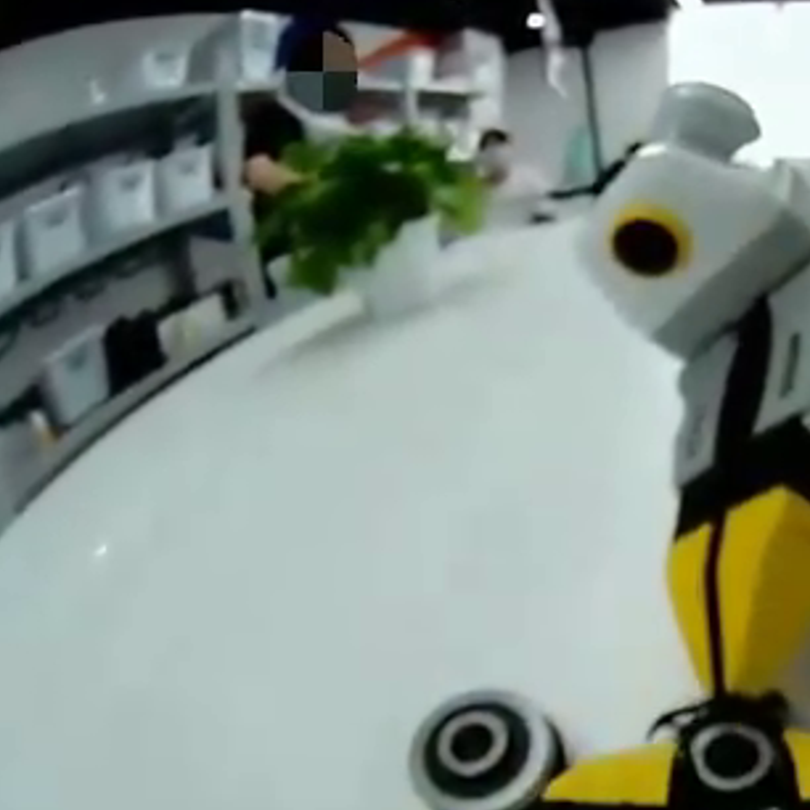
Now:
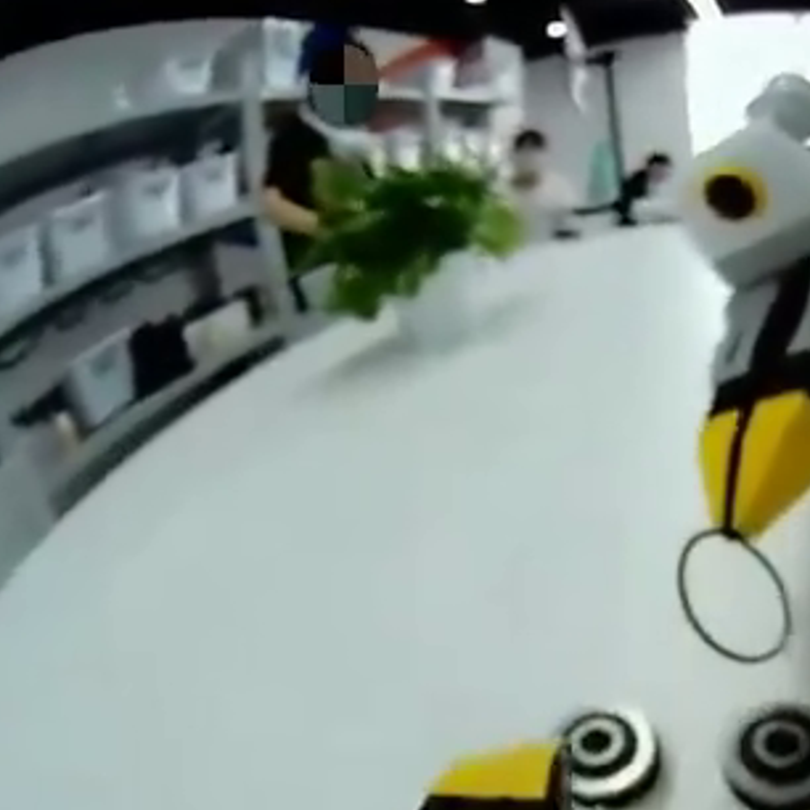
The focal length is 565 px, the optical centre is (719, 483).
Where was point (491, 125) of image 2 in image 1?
[469, 117]
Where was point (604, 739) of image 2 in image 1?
[487, 738]
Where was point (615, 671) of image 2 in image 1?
[525, 650]
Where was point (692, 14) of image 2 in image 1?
[673, 3]
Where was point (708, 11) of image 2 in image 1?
[689, 0]
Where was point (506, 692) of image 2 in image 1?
[396, 674]
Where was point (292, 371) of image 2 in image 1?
[256, 353]
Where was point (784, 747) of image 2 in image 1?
[739, 755]
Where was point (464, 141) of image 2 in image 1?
[442, 130]
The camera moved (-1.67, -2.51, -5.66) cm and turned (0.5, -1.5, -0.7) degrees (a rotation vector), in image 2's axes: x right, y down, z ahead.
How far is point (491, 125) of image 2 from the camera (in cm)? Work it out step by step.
Same point in image 1: (469, 117)
Lens distortion: too large to triangulate
Estimated depth ≈ 333.3 cm
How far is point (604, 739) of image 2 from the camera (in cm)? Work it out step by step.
Same point in image 1: (487, 738)
Lens distortion: too large to triangulate
Estimated depth ≈ 19.0 cm
